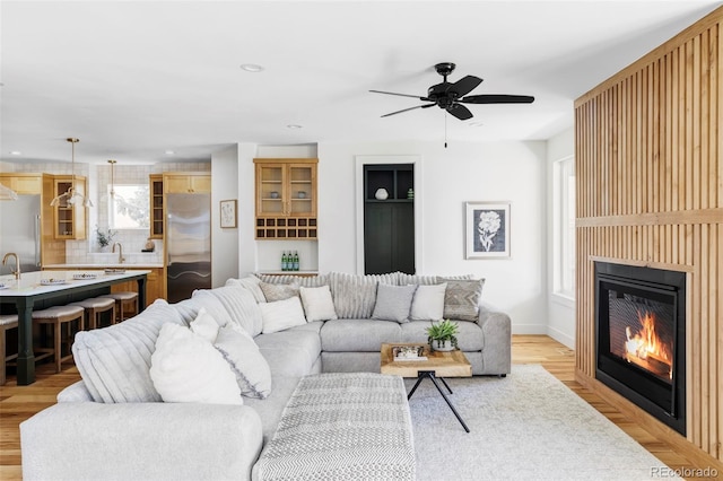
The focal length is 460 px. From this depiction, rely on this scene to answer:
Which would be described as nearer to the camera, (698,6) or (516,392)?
(698,6)

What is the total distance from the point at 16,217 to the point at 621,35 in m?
8.47

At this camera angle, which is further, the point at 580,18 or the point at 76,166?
the point at 76,166

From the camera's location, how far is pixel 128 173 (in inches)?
318

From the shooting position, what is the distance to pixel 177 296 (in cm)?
703

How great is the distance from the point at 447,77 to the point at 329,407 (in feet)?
8.80

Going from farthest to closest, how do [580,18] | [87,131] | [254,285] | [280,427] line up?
1. [87,131]
2. [254,285]
3. [580,18]
4. [280,427]

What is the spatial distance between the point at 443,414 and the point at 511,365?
55.5 inches

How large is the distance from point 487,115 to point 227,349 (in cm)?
371

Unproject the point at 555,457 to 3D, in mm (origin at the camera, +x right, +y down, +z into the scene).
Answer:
(1163, 1306, 2732)

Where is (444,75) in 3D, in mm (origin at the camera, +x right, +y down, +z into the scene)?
(622, -1239, 3408)

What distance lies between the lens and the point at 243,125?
17.2 feet

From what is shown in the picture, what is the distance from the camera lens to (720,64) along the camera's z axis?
8.22 feet

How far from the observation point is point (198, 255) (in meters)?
6.97

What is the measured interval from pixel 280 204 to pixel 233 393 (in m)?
4.38

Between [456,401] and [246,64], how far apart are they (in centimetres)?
307

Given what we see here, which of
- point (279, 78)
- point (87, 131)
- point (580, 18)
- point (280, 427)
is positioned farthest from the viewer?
point (87, 131)

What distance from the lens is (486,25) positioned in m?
2.74

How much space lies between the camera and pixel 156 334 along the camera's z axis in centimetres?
241

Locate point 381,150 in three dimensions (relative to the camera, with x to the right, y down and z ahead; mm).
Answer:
(270, -1227, 6219)

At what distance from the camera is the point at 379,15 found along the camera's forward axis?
8.52 ft

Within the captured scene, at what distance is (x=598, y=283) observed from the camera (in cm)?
387
